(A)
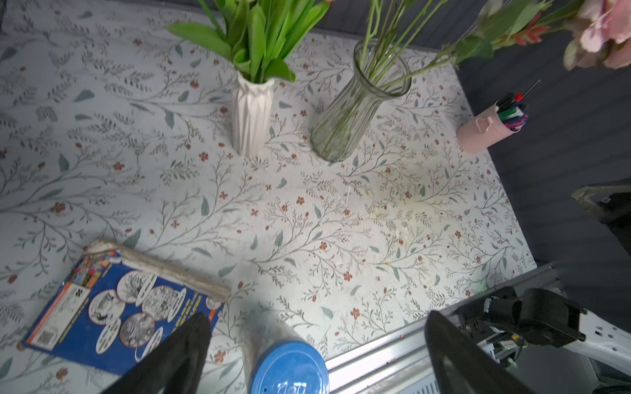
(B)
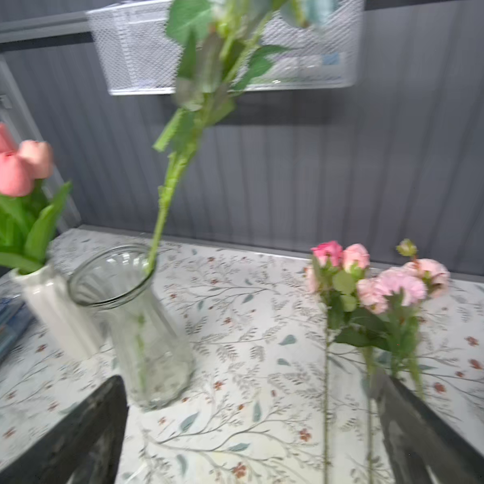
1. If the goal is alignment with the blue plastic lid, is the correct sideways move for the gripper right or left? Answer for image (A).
left
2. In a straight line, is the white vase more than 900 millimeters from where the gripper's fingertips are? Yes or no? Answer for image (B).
No
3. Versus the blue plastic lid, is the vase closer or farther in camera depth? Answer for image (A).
farther
